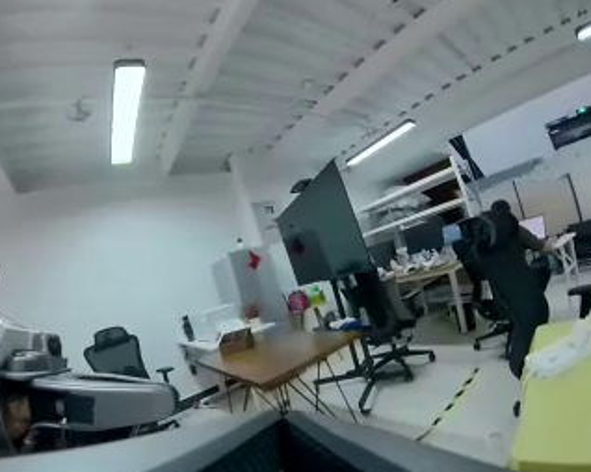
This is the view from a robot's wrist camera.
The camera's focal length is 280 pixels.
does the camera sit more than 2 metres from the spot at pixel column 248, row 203 yes
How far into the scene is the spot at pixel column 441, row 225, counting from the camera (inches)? 126.0
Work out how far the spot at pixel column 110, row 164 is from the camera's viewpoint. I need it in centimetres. 279.6
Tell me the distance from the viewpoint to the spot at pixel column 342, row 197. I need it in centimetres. 164.2
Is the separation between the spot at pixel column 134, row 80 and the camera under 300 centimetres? yes
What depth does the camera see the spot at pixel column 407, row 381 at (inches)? 76.0
